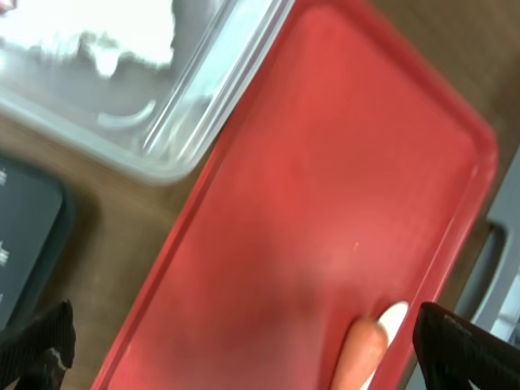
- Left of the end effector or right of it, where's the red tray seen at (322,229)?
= right
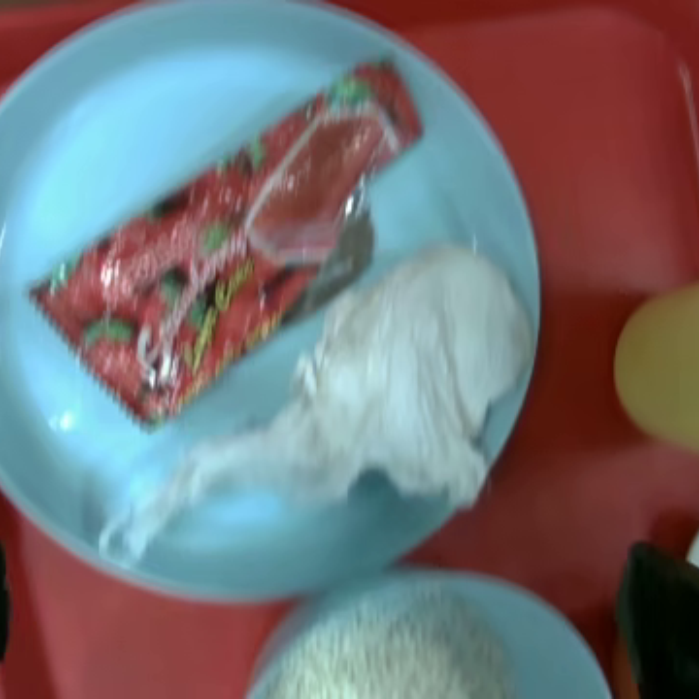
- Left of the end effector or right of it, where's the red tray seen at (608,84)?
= right
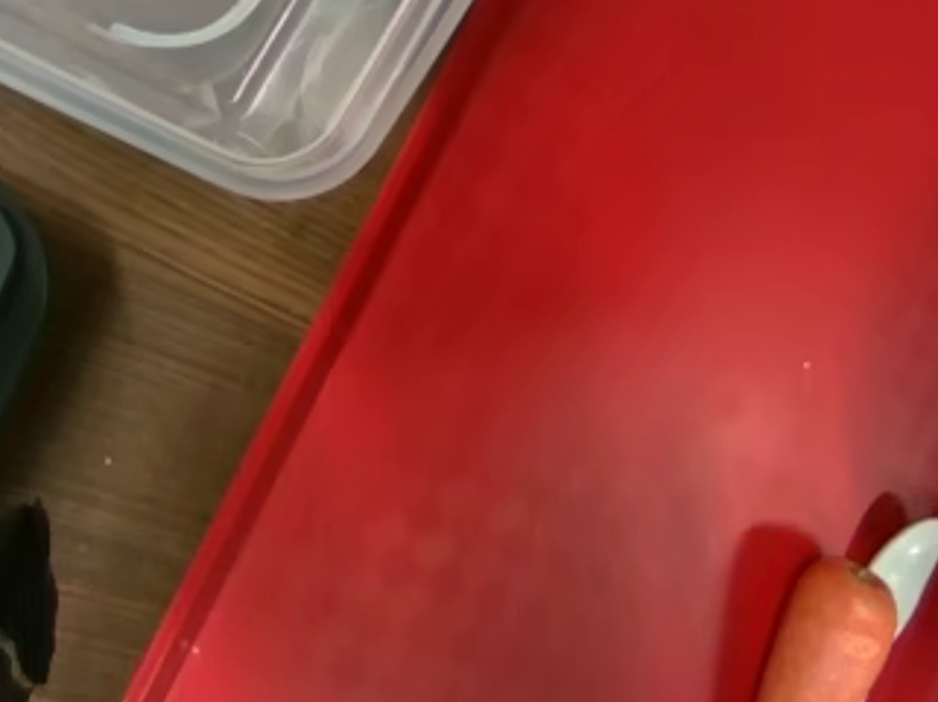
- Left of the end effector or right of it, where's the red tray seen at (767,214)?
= right
